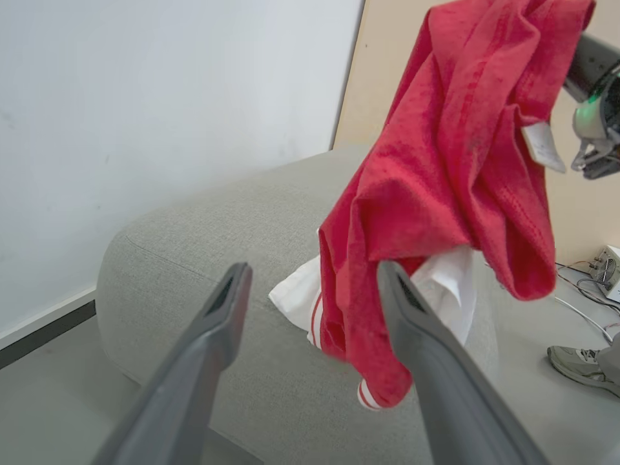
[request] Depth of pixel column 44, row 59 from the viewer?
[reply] Maybe 18.3 in.
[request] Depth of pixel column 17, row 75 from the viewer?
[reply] Maybe 17.3 in.
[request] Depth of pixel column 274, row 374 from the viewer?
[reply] Maybe 13.5 in.
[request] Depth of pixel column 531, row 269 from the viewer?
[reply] Maybe 6.6 in.
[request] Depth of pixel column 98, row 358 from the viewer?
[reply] Maybe 23.7 in.
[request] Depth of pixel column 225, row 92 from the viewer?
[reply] Maybe 33.5 in.
